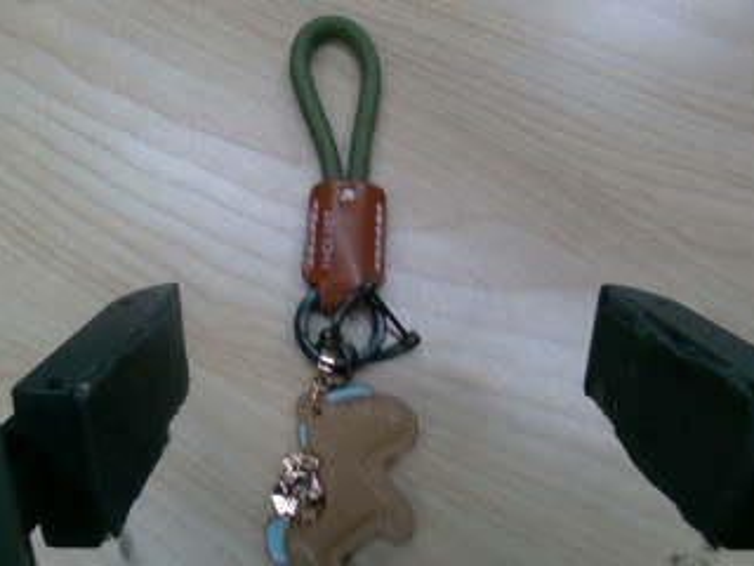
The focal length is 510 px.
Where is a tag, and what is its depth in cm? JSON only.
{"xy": [347, 203], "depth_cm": 15.7}
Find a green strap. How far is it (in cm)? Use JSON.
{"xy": [331, 29], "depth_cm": 18.0}
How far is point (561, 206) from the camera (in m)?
0.167
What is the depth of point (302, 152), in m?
0.175
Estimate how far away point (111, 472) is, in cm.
6.8
